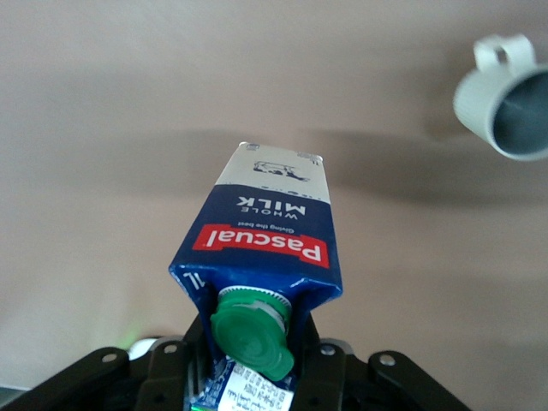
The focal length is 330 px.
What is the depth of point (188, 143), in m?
0.457
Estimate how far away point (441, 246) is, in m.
0.477
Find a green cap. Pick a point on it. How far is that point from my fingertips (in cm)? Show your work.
Where the fingertips would meet: at (255, 334), depth ≈ 16.4 cm
Green cap: at (250, 321), depth ≈ 11.2 cm
Ahead = object depth − fingertip depth = 11.2 − 16.4 = -5.2 cm
Right of the fingertips ≈ 0.1 cm
Down from the fingertips ≈ -2.4 cm
Total distance = √(ahead² + right² + down²) = √((-5.2)² + 0.1² + (-2.4)²) = 5.7 cm
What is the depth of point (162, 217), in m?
0.518
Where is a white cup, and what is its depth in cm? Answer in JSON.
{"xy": [516, 116], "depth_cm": 36.2}
